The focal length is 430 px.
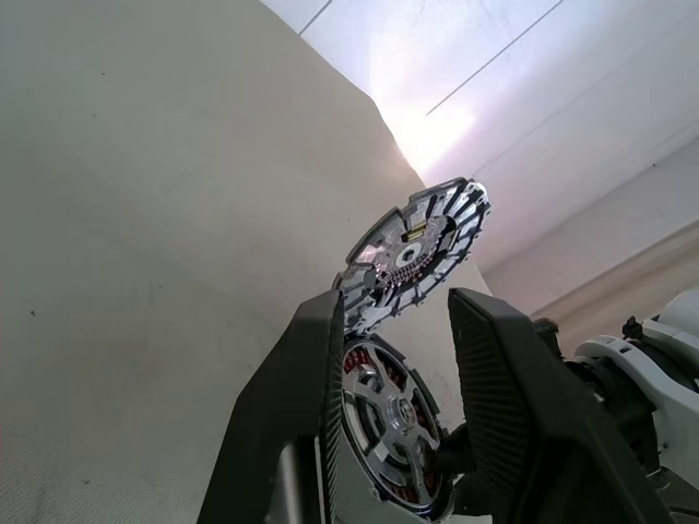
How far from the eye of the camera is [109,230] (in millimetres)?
169

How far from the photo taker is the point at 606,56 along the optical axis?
911 millimetres

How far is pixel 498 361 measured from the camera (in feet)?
0.240

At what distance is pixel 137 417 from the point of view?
135mm

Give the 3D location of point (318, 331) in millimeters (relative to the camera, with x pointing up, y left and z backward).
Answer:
(-12, 6, -79)

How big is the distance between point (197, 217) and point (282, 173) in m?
0.121

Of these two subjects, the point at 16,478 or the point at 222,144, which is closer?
the point at 16,478

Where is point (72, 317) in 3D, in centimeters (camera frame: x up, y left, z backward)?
(-1.7, 9.0, -13.7)

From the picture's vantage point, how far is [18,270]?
0.132 meters

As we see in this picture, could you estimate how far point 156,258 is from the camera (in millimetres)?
180

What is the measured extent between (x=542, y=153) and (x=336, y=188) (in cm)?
90.7

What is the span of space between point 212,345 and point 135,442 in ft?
0.169

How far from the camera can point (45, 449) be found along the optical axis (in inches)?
4.42

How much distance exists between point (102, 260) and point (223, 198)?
0.313 feet

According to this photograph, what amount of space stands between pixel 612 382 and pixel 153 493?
7.77 inches

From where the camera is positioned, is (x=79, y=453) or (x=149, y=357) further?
(x=149, y=357)

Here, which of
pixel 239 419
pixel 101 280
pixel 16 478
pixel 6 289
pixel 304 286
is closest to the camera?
pixel 239 419

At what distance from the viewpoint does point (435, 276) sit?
22.9 centimetres

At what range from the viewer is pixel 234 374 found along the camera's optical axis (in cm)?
17.8

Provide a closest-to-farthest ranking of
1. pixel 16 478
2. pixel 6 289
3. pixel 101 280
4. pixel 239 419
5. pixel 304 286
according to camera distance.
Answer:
pixel 239 419, pixel 16 478, pixel 6 289, pixel 101 280, pixel 304 286

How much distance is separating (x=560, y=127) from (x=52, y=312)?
115.9 centimetres

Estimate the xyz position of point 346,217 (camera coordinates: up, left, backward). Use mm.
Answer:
(41, 3, -372)

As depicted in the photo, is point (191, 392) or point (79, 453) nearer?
point (79, 453)
